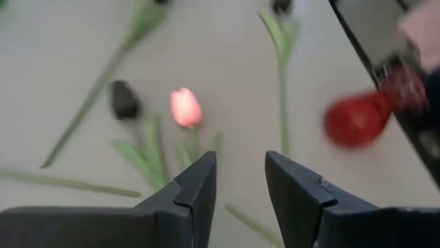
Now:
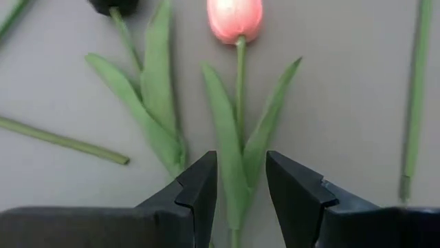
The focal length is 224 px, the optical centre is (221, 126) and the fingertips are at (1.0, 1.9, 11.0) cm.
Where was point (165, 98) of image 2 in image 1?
[156, 159]
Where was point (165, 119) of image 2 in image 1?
[158, 168]
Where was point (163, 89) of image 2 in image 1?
[156, 154]
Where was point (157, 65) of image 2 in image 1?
[150, 143]
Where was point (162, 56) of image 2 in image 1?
[154, 137]
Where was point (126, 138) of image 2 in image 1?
[136, 183]
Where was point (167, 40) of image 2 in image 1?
[155, 130]
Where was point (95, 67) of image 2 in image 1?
[117, 147]
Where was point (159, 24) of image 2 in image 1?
[150, 121]
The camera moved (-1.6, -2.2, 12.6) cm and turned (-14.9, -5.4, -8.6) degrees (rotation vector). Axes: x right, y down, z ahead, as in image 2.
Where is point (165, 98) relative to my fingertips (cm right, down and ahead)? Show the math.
In image 1: (156, 159)
Lens distortion: small
Without the rotation = (156, 159) rotated by (14.9, 5.4, 8.6) degrees = (179, 92)
Disparity in x = 179 − 165 = 14 px
Pixels from centre = 179 − 221 = -42 px
Depth = (focal length × move right − pixels from centre × move ahead) / disparity = (224 × (-1.6) − (-42) × 12.6) / 14 = (-358.4 − (-529.2)) / 14 = 170.8 / 14 = 12.2 cm
Right of the camera = (x − centre x) × depth / focal length = (165 − 221) × 12.2 / 224 = -3.0 cm
Down from the camera = (y − centre y) × depth / focal length = (98 − 126) × 12.2 / 224 = -1.5 cm
From the fingertips = (right, down, depth) − fingertips = (-3.0, -1.5, 12.2) − (1.0, 1.9, 11.0) = (-4.0, -3.4, 1.2) cm
If I closed now, would that point be between the fingertips? no
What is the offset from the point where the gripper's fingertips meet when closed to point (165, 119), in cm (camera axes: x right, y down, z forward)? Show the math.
In image 1: (158, 168)
Lens distortion: small, but the shift is too small to rely on once the turn is undone
Depth by eye ≈ 12.6 cm
Right of the camera = (x − centre x) × depth / focal length = (165 − 221) × 12.6 / 224 = -3.1 cm
Down from the camera = (y − centre y) × depth / focal length = (119 − 126) × 12.6 / 224 = -0.4 cm
From the fingertips = (right, down, depth) − fingertips = (-3.1, -0.4, 12.6) − (1.0, 1.9, 11.0) = (-4.1, -2.3, 1.6) cm
If I closed now, would that point be between the fingertips? no
